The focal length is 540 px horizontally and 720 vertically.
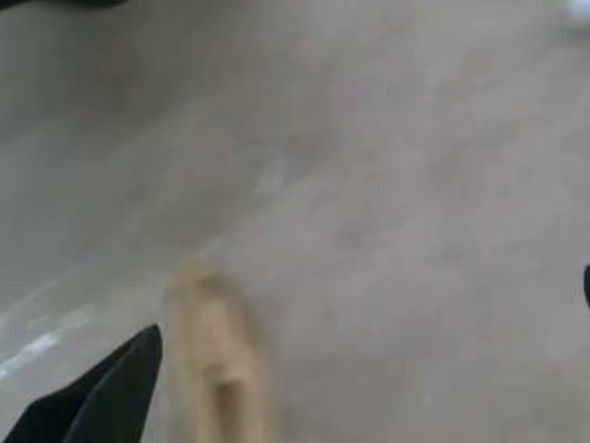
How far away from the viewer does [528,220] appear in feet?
1.271

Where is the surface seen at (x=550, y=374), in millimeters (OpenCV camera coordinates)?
(164, 74, 331)

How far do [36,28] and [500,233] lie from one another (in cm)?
46.0

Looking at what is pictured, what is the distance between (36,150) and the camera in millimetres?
466

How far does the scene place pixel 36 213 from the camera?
43.4 centimetres

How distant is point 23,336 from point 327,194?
227mm

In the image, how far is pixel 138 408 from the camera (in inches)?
4.67

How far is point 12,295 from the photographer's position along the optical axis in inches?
15.73

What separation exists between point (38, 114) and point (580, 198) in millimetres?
456

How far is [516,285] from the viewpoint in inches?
14.30

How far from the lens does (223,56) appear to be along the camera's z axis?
1.654ft

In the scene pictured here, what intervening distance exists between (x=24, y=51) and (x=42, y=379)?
0.275m

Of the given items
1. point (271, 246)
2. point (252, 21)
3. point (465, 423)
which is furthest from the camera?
point (252, 21)

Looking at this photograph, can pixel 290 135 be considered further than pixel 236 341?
Yes

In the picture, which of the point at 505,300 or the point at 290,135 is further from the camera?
the point at 290,135

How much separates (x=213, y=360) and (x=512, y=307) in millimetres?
202

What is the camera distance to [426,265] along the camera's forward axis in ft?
1.240

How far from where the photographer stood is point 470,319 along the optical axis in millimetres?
354

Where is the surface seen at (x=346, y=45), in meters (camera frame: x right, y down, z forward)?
(0.049, -0.123, 0.497)

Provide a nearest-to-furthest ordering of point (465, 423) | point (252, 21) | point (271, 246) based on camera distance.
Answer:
1. point (465, 423)
2. point (271, 246)
3. point (252, 21)

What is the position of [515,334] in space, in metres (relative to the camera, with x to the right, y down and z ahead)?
(0.147, 0.057, 0.346)

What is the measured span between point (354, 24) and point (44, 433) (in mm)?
463

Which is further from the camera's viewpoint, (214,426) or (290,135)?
(290,135)
